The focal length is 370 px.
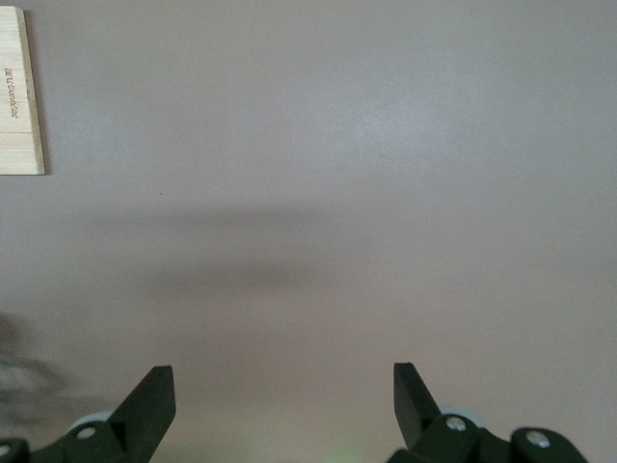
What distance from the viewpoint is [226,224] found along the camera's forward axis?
0.599 metres

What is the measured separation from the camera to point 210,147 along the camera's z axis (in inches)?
22.72

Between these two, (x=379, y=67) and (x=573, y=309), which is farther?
(x=573, y=309)

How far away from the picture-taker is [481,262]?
598 mm

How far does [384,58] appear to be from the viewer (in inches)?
21.47

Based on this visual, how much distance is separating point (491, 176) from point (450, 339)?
27.4cm

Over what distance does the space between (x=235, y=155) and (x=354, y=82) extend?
8.28 inches

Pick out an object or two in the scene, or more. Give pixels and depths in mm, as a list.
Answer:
- board [19, 92]: 553 mm

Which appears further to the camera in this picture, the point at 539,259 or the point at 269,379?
the point at 269,379

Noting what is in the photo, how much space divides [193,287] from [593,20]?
28.38 inches

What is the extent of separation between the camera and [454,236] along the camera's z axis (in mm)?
591

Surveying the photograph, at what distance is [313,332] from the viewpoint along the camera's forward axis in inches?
24.75

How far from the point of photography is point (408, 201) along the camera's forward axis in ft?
1.914

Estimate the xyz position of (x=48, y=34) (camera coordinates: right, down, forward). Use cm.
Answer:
(-39.2, -29.7, 55.3)

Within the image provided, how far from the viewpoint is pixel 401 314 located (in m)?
0.618

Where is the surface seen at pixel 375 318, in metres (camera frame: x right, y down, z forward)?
(0.108, 0.143, 0.621)

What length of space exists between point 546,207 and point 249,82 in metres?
0.497

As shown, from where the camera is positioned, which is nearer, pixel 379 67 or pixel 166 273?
pixel 379 67
